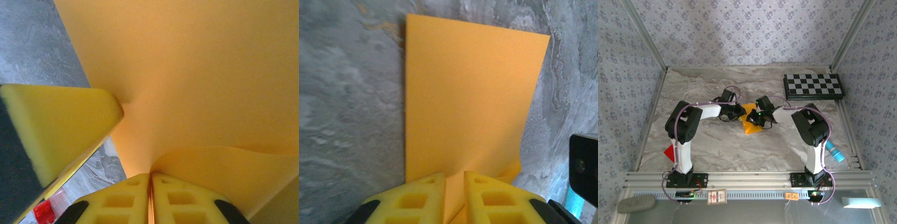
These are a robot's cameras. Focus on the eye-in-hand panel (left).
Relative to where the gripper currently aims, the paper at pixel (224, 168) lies 2 cm right and 3 cm up.
